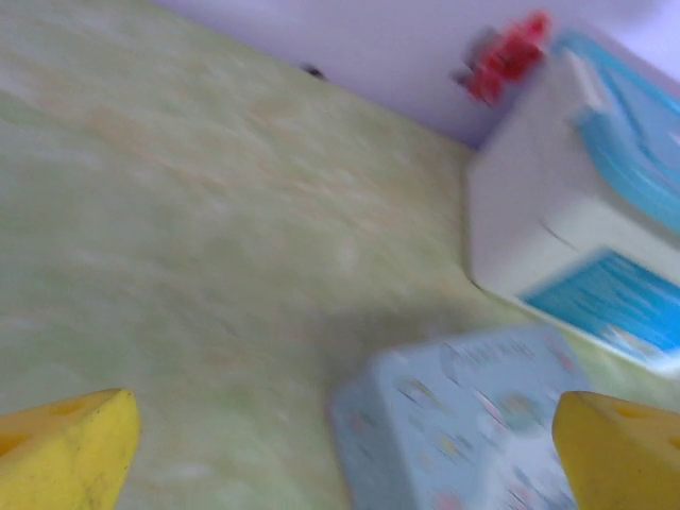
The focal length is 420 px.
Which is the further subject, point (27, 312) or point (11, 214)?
point (11, 214)

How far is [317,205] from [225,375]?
0.581ft

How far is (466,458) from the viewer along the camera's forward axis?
0.726 ft

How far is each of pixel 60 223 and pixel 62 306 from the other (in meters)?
0.060

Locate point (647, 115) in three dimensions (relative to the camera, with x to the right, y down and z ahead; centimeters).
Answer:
(26.6, -12.1, 35.7)

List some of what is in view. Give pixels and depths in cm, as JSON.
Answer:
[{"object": "tin", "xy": [479, 425], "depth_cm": 23.6}]

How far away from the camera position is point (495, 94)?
20.80 inches

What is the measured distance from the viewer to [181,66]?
0.405 metres

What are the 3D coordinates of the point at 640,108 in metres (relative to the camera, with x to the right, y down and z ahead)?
(0.262, -0.127, 0.360)

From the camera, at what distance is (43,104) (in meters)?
0.313

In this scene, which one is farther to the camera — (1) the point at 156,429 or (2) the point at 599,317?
(2) the point at 599,317

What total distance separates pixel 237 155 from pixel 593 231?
0.300 m

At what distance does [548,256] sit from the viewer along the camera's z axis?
0.352 m

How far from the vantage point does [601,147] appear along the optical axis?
0.929ft

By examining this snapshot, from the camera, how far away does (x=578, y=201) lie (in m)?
0.305

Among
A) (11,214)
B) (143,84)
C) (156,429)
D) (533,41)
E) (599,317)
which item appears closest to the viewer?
(156,429)

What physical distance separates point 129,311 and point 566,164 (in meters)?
0.333

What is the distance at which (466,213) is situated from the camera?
0.482 metres
